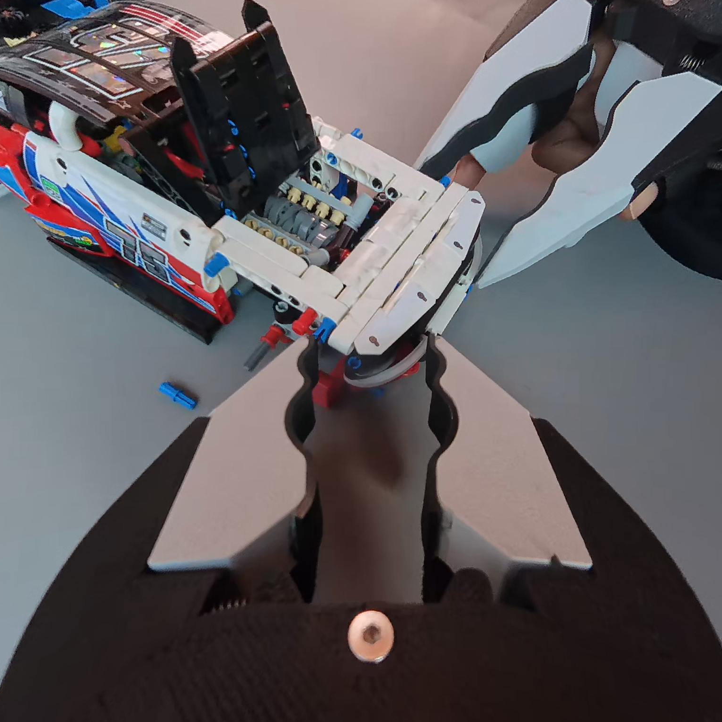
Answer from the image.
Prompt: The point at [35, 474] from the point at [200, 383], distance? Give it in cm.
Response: 6.7

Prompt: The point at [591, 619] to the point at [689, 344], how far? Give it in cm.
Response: 20.5

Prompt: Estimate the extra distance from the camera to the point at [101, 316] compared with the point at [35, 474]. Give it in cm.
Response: 3.4

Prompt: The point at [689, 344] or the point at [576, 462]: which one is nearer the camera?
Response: point at [576, 462]

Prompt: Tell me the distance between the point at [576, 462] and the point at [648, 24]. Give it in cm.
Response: 17.9

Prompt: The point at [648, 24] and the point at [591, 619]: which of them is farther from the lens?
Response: point at [648, 24]

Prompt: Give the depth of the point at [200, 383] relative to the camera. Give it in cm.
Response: 17.0

